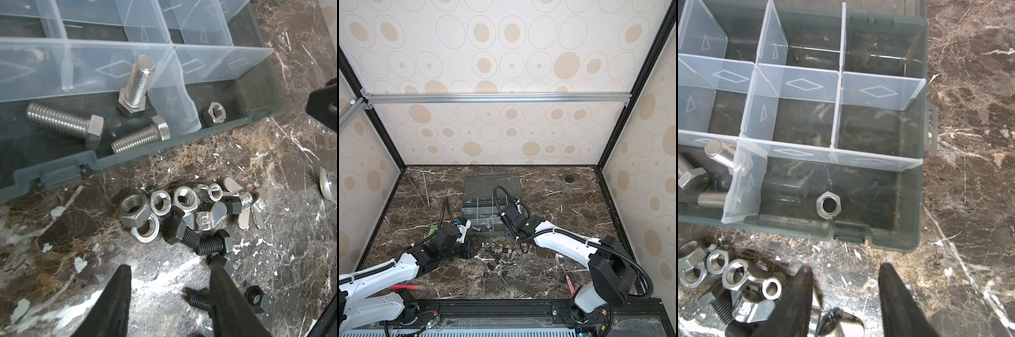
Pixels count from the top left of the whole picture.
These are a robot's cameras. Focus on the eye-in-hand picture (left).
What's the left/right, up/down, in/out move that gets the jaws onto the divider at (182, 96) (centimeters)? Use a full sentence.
In gripper coordinates, the offset from the fingertips to the divider at (182, 96) is 1.2 centimeters to the right, 6.8 centimeters up and 9.2 centimeters forward.

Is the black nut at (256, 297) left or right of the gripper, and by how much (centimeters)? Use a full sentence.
I need to move sideways to line up with the black nut at (256, 297), and the move is 9.3 centimeters to the right.

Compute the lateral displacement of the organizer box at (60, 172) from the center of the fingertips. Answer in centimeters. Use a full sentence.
The left-right offset of the organizer box at (60, 172) with respect to the end effector is 5.8 centimeters to the left.

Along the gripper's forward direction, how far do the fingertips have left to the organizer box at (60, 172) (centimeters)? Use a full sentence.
To be level with the organizer box at (60, 172), the gripper must still advance 2.9 centimeters.

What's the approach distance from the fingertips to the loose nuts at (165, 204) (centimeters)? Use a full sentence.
Moving straight along its axis, the tool tip reaches the level of the loose nuts at (165, 204) after 8.0 centimeters.

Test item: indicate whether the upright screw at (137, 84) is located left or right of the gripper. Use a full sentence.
To line up with the upright screw at (137, 84), the gripper must shift left.

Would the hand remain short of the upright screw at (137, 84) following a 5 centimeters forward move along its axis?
Yep

